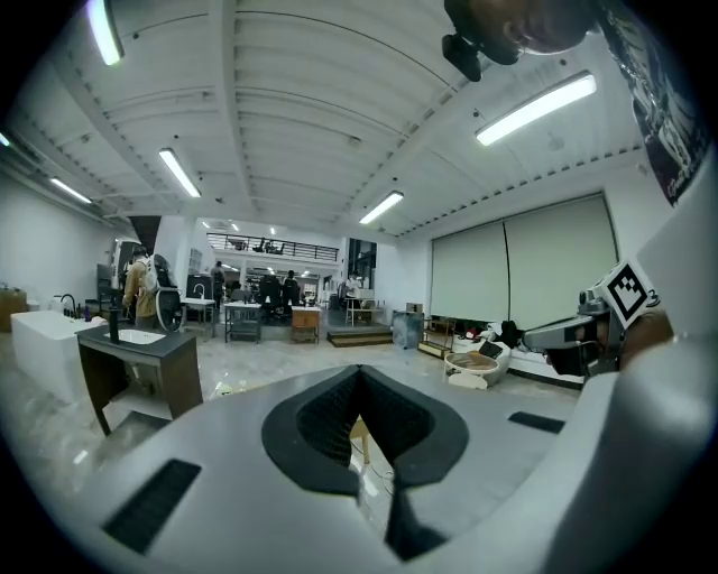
Question: what depth is pixel (x=447, y=345) at
Give it in metres. No need to be exact. Number only.
Answer: 3.0

Question: Which one is less deep in the scene, pixel (x=325, y=173) or pixel (x=471, y=277)?
Answer: pixel (x=325, y=173)

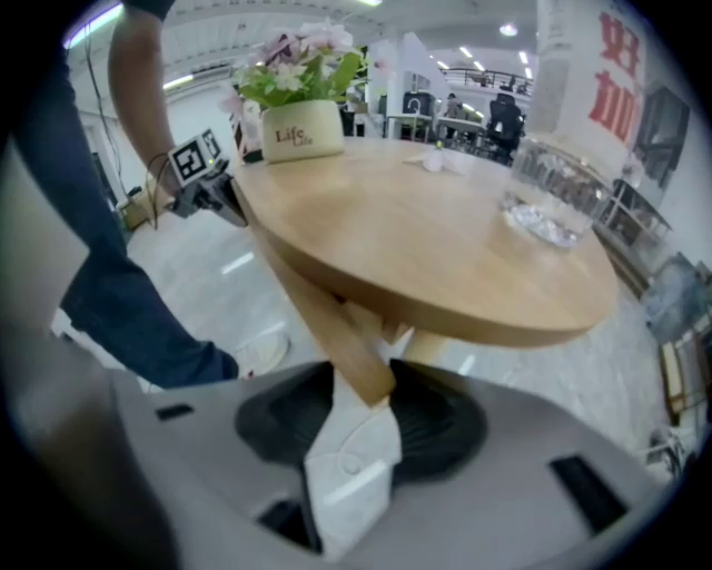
Question: what depth is pixel (x=457, y=149) at
Give it in metres. No need to be exact. Number only.
Answer: 2.2

Question: Which one is less deep in the scene, pixel (x=322, y=151) or pixel (x=463, y=149)?
Answer: pixel (x=322, y=151)

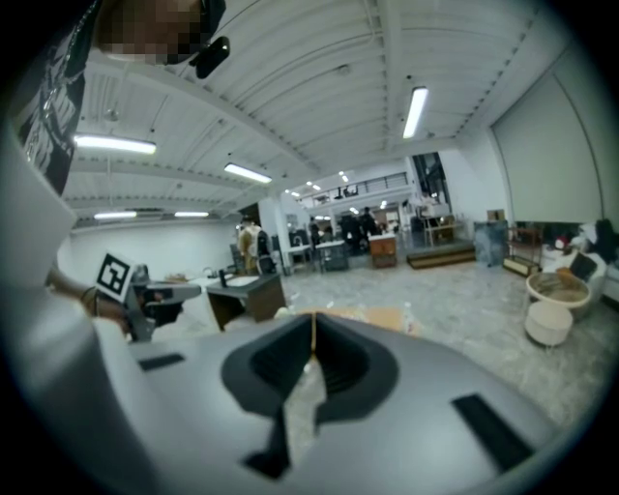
Question: what depth is pixel (x=295, y=259) at
Give it in metres. No need to be exact. Number only.
Answer: 4.7

Question: Which one is less deep in the scene, pixel (x=345, y=233) or pixel (x=398, y=270)?
Answer: pixel (x=398, y=270)

